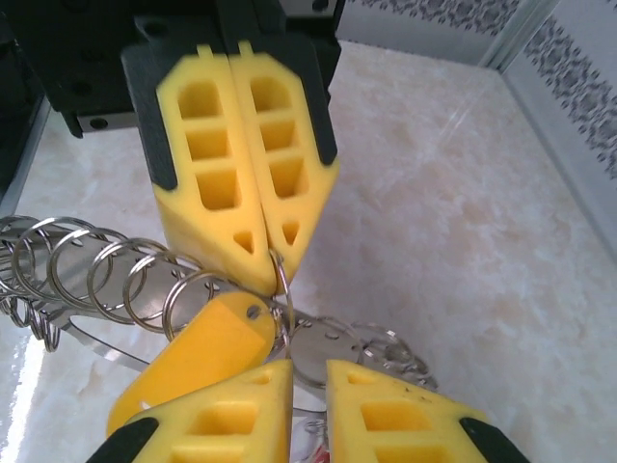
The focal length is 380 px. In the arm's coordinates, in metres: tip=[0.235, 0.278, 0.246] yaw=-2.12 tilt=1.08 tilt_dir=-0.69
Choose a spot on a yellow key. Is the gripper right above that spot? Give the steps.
Yellow key: at (198, 348)
Spot straight below the gripper: (226, 460)
Offset right in the image ≈ -0.028 m
Offset up in the image ≈ 0.006 m
Image right, in the arm's axes = (cos(yaw), sin(yaw)) = (cos(-2.12), sin(-2.12)) = (-0.522, -0.853)
Image up, in the arm's axes = (-sin(yaw), cos(yaw)) = (0.853, -0.522)
Move = offset right · image right + offset up · image up = -0.028 · (-0.522, -0.853) + 0.006 · (0.853, -0.522) = (0.020, 0.021) m
New position = tip + move = (0.235, 0.278) + (0.020, 0.021) = (0.255, 0.299) m
Distance to move = √(0.020² + 0.021²) = 0.029 m
Lined up (within 0.02 m)? 0.029 ≥ 0.02, so no
